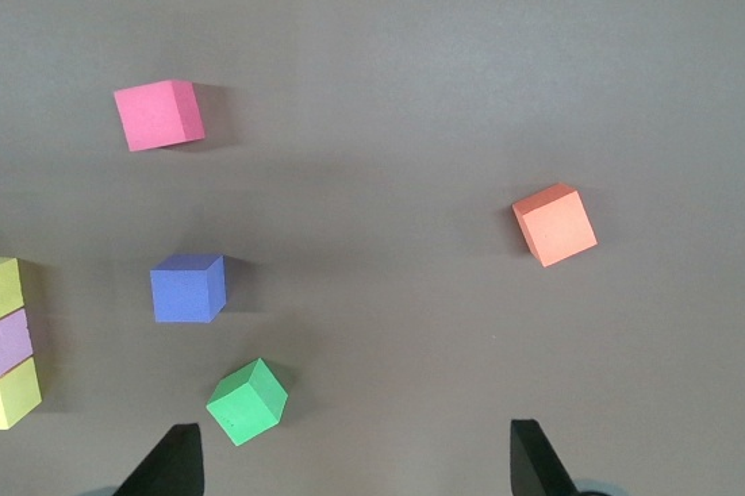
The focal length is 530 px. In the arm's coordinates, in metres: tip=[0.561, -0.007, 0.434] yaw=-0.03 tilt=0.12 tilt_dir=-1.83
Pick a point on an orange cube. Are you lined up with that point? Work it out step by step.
Orange cube: at (552, 216)
Spot straight below the gripper: (387, 203)
Error right in the image ≈ 0.168 m
Error up in the image ≈ -0.006 m
Image right, in the arm's axes = (cos(yaw), sin(yaw)) = (cos(-0.03), sin(-0.03)) = (1.000, -0.030)
Image up, in the arm's axes = (-sin(yaw), cos(yaw)) = (0.030, 1.000)
Move = error right × image right + error up × image up = 0.168 × (1.000, -0.030) + (-0.006) × (0.030, 1.000) = (0.168, -0.011) m
Goal = tip + move = (0.561, -0.007) + (0.168, -0.011) = (0.729, -0.018) m
Distance to move = √(0.168² + (-0.011)²) = 0.168 m
Lined up (within 0.02 m)? 0.168 ≥ 0.02, so no
